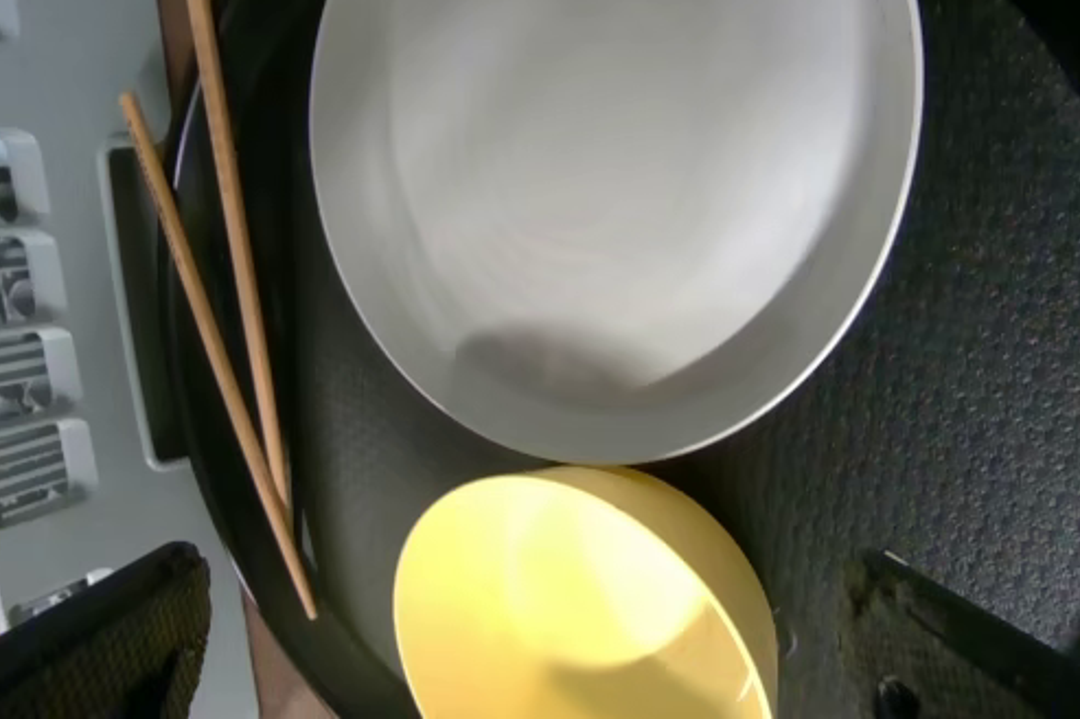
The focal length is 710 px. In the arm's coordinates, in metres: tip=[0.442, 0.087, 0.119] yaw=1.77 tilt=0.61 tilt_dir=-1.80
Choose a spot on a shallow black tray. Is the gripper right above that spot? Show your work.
Shallow black tray: pixel (995, 443)
Spot straight below the gripper: (740, 397)
Gap right in the image ≈ 0.056 m
Gap up in the image ≈ -0.006 m
Image right, in the arm's axes = (cos(yaw), sin(yaw)) = (cos(1.77), sin(1.77)) = (-0.198, 0.980)
Image up, in the arm's axes = (-sin(yaw), cos(yaw)) = (-0.980, -0.198)
Move = gap right * image right + gap up * image up = 0.056 * (-0.198, 0.980) + (-0.006) * (-0.980, -0.198) = (-0.005, 0.056) m
Goal = tip + move = (0.442, 0.087) + (-0.005, 0.056) = (0.437, 0.143) m
Distance to move = sqrt((-0.005)^2 + 0.056^2) = 0.056 m
Lined up (within 0.02 m)? 0.056 >= 0.02, so no
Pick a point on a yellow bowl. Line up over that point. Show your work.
Yellow bowl: pixel (581, 606)
Spot straight below the gripper: (740, 397)
Gap right in the image ≈ -0.052 m
Gap up in the image ≈ -0.086 m
Image right, in the arm's axes = (cos(yaw), sin(yaw)) = (cos(1.77), sin(1.77)) = (-0.198, 0.980)
Image up, in the arm's axes = (-sin(yaw), cos(yaw)) = (-0.980, -0.198)
Move = gap right * image right + gap up * image up = -0.052 * (-0.198, 0.980) + (-0.086) * (-0.980, -0.198) = (0.095, -0.034) m
Goal = tip + move = (0.442, 0.087) + (0.095, -0.034) = (0.537, 0.053) m
Distance to move = sqrt(0.095^2 + (-0.034)^2) = 0.101 m
Lined up to begin with (within 0.02 m)? 0.101 >= 0.02, so no
